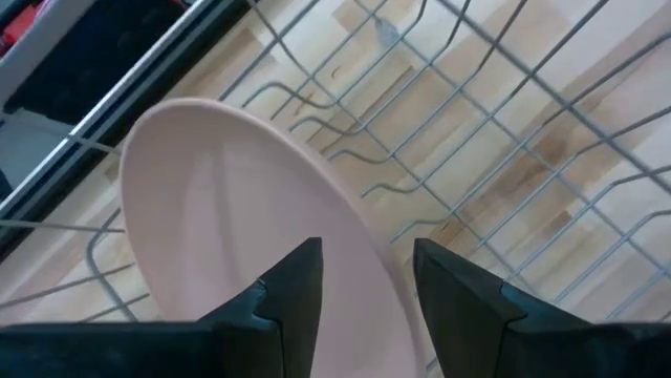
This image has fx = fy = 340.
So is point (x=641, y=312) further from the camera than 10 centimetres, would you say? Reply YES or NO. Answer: YES
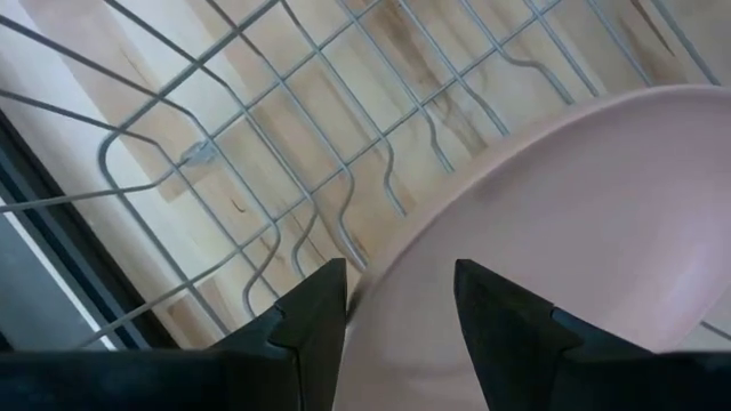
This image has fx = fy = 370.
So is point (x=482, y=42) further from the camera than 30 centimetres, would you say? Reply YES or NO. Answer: NO
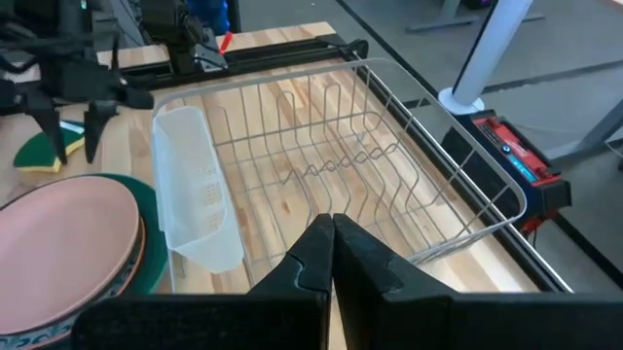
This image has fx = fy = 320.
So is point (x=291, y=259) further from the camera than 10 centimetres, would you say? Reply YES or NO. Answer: NO
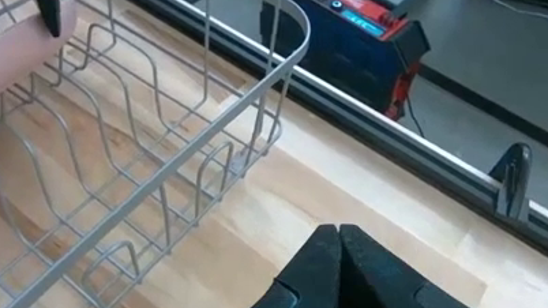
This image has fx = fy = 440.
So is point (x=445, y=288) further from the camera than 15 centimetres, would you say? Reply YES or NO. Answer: YES
